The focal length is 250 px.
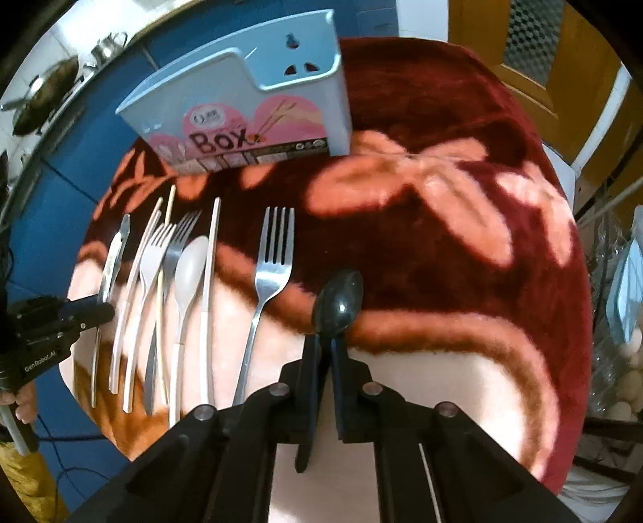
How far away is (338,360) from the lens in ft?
0.32

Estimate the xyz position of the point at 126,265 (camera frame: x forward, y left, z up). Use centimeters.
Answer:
(18.8, 19.4, 1.4)

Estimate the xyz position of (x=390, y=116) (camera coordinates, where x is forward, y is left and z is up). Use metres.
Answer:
(0.186, -0.063, 0.151)

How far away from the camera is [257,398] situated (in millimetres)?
72

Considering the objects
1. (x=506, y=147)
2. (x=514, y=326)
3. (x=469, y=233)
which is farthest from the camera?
(x=506, y=147)

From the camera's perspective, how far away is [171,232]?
6.78 inches

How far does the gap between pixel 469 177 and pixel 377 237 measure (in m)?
0.09

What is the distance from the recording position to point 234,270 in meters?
0.15

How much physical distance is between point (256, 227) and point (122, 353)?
6.60 inches

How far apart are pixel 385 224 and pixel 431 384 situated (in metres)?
0.10

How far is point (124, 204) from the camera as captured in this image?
22.5cm

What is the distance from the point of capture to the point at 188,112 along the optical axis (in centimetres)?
13.1

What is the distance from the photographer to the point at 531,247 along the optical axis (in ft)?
0.39

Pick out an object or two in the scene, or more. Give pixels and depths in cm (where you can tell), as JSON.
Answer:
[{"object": "peeler", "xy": [115, 257], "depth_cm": 16.3}, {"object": "black spoon", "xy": [340, 300], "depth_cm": 12.1}, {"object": "steel fork", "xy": [273, 261], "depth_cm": 14.9}, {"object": "box", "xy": [249, 80], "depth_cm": 11.1}, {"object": "wok", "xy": [44, 96]}]

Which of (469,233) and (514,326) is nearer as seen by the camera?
(514,326)

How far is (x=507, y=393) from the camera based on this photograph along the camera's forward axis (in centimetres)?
9.7

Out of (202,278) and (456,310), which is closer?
(456,310)

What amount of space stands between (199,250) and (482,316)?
0.607 ft
